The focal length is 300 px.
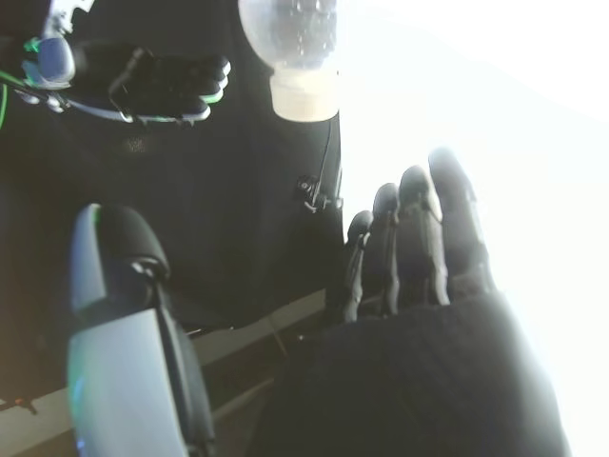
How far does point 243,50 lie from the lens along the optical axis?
1.537ft

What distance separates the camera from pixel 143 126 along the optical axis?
495 mm

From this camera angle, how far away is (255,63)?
48.5cm

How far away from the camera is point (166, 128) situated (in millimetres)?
508

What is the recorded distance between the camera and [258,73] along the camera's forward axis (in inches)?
19.55

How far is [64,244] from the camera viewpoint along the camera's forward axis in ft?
1.893

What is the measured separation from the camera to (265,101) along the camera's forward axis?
20.86 inches

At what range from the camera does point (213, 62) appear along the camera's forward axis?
0.270m

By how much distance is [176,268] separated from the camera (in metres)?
0.723
